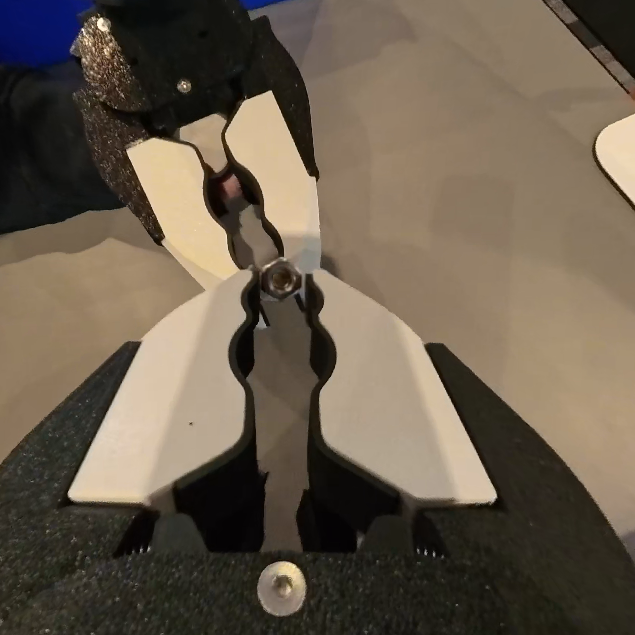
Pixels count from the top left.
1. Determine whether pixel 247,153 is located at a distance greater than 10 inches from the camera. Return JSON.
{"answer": false}
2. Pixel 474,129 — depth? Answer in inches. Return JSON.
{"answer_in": 12.1}
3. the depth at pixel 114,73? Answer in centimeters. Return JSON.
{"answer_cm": 15.7}
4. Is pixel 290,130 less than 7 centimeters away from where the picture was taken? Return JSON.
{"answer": false}
